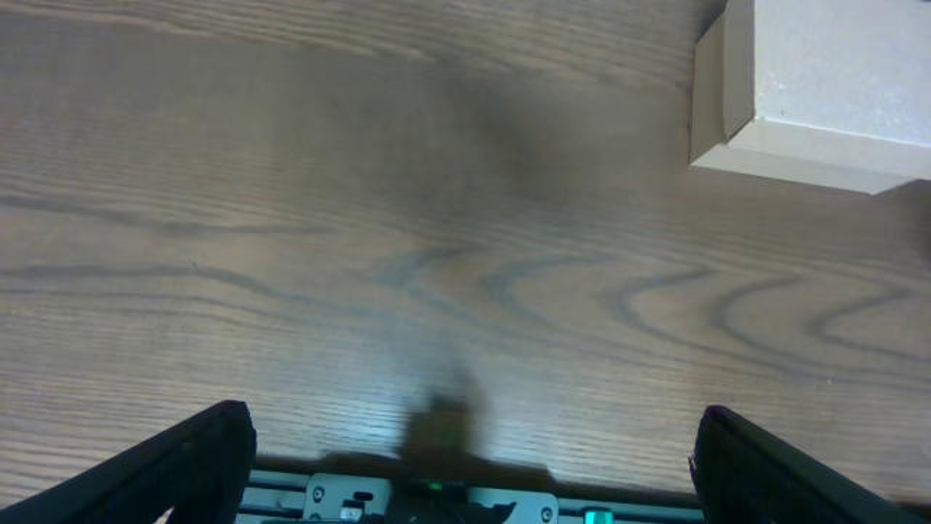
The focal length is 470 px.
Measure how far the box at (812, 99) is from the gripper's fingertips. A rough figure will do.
about 41 cm

